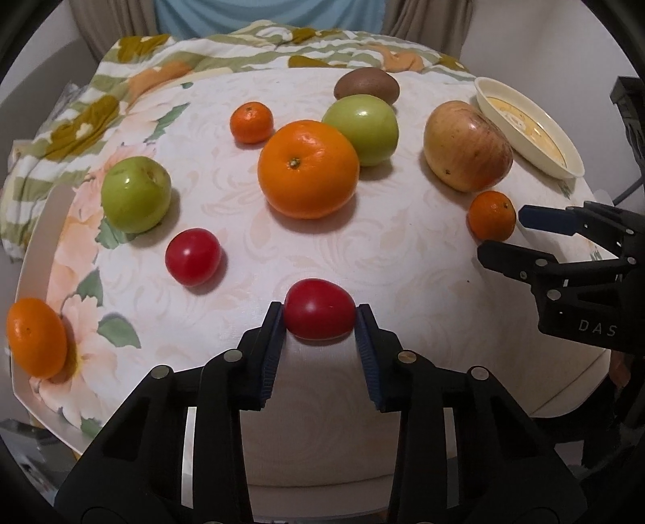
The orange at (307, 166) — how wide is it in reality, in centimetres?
The real width of the orange at (307, 166) is roughly 5.4 cm.

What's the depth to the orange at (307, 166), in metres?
The orange at (307, 166) appears at a camera distance of 0.119 m.

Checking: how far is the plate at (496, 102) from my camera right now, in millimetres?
In camera coordinates, the plate at (496, 102) has a depth of 255 mm.

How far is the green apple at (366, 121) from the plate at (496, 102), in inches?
distance from the green apple at (366, 121) to the plate at (496, 102) is roughly 11.8 in

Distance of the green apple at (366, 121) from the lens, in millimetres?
From where the picture was taken, the green apple at (366, 121) is about 135 mm away.

